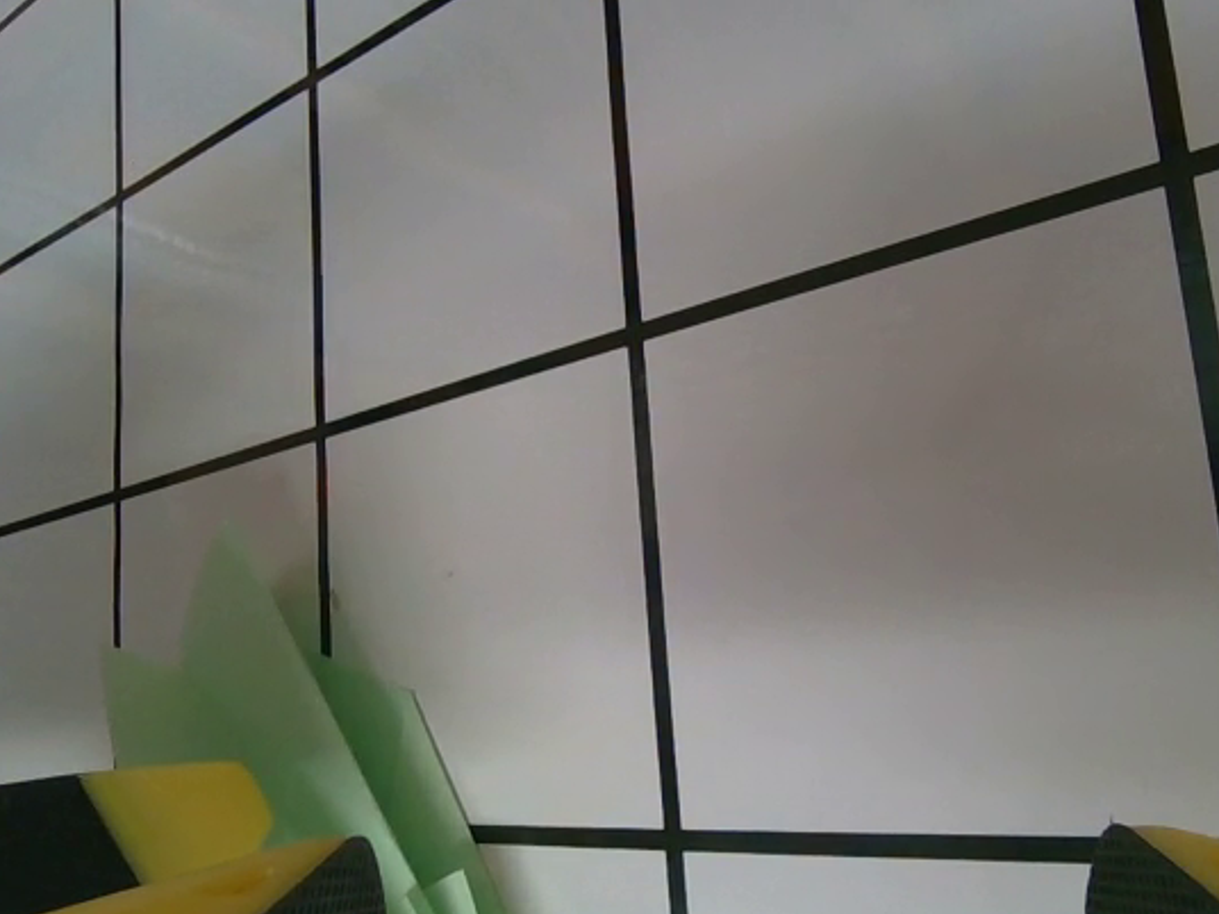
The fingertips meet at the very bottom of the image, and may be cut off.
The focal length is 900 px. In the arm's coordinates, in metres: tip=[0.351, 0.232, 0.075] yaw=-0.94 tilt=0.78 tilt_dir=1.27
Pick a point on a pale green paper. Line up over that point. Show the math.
Pale green paper: pixel (244, 699)
Spot straight below the gripper: (930, 801)
Error right in the image ≈ -0.185 m
Error up in the image ≈ 0.018 m
Image right, in the arm's axes = (cos(yaw), sin(yaw)) = (cos(-0.94), sin(-0.94)) = (0.590, -0.808)
Image up, in the arm's axes = (-sin(yaw), cos(yaw)) = (0.808, 0.590)
Move = error right · image right + error up · image up = -0.185 · (0.590, -0.808) + 0.018 · (0.808, 0.590) = (-0.095, 0.160) m
New position = tip + move = (0.351, 0.232) + (-0.095, 0.160) = (0.256, 0.392) m
Distance to move = √((-0.095)² + 0.160²) = 0.186 m
Lined up to begin with (within 0.02 m)? 0.186 ≥ 0.02, so no
